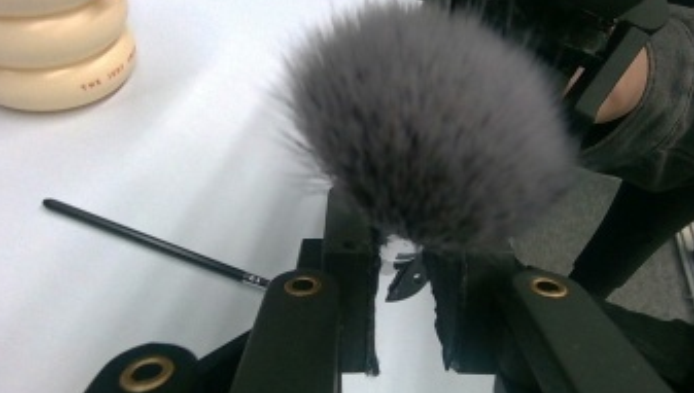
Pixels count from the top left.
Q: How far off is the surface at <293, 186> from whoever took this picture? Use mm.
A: 279 mm
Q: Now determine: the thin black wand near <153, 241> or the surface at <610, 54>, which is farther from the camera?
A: the thin black wand near <153, 241>
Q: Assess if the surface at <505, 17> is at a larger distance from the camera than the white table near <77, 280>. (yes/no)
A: no
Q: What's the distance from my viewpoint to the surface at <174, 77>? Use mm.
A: 316 mm
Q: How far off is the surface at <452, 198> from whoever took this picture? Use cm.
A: 7 cm
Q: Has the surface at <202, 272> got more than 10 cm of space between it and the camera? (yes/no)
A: yes
